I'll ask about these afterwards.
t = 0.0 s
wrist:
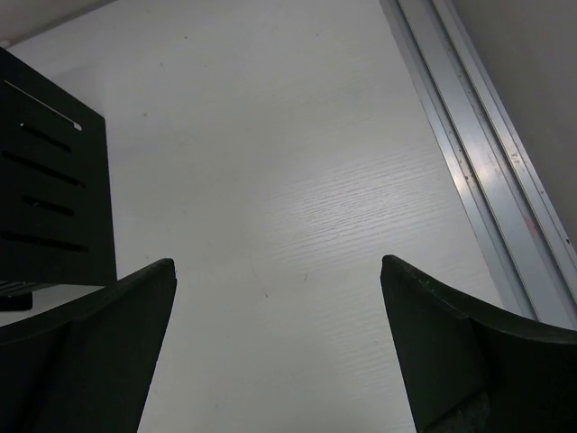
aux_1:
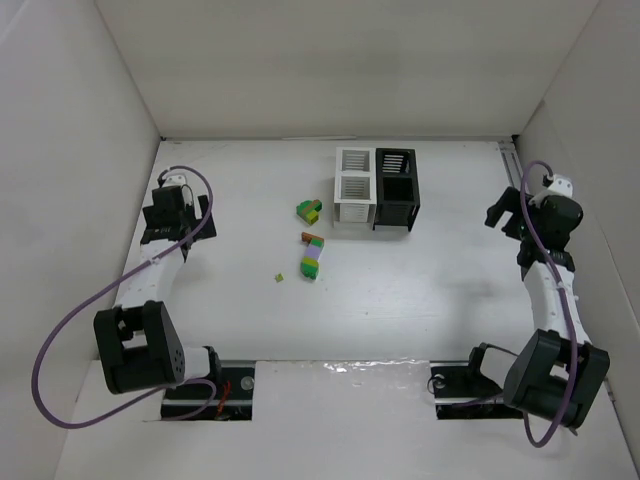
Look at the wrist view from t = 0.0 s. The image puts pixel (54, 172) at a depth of 30.1 cm.
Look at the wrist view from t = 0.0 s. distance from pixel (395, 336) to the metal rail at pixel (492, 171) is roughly 22.8 cm
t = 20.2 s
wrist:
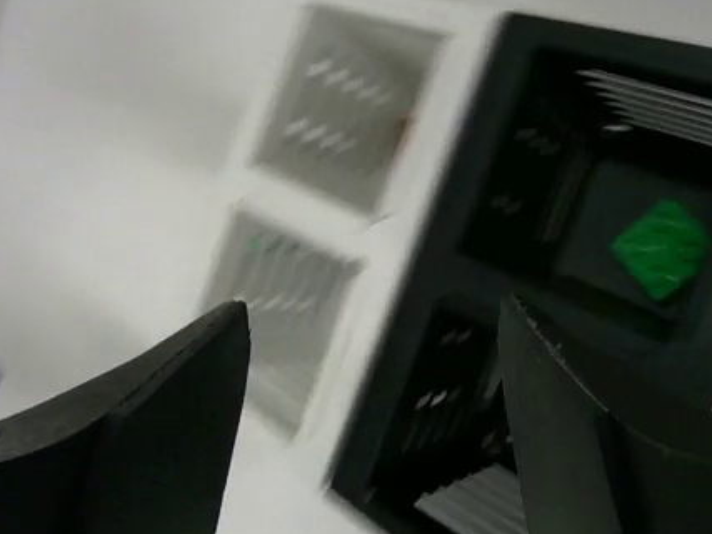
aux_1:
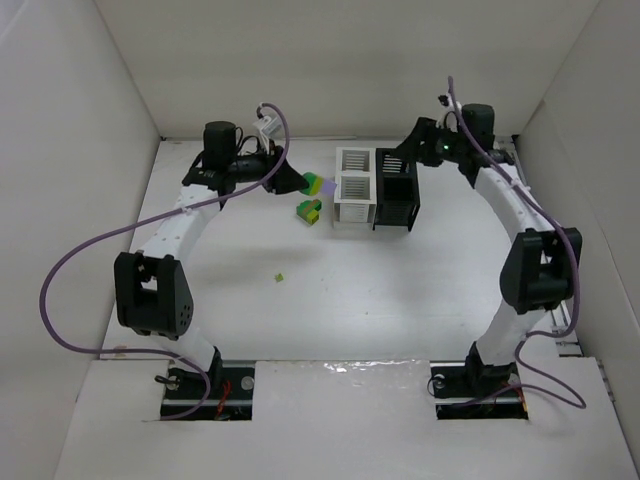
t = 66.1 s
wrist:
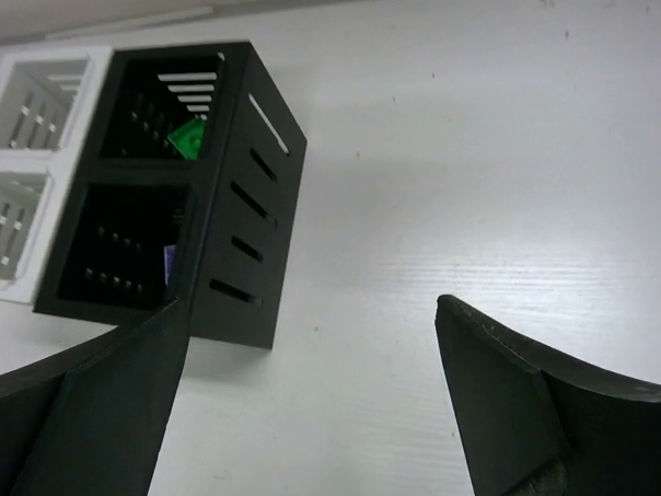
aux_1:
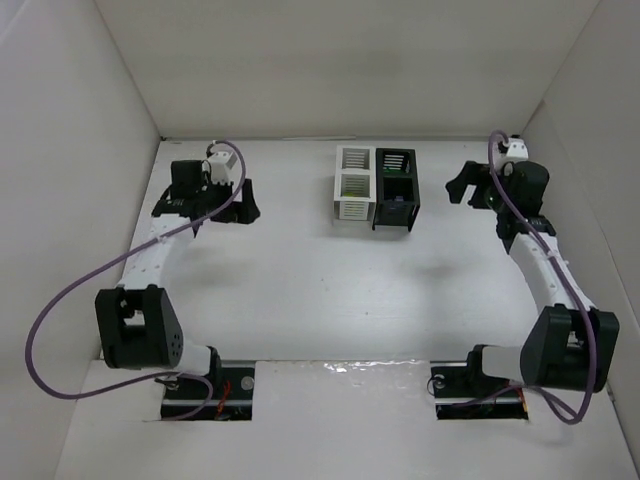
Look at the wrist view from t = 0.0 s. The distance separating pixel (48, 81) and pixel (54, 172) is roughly 8.8 cm.
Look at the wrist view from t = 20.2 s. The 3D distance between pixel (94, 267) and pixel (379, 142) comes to 33.8 cm.
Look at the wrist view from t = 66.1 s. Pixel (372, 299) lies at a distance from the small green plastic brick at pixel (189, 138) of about 19.1 cm.
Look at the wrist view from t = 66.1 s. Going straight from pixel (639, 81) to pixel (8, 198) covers 50.2 cm.
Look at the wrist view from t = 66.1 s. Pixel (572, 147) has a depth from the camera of 33.6 cm.
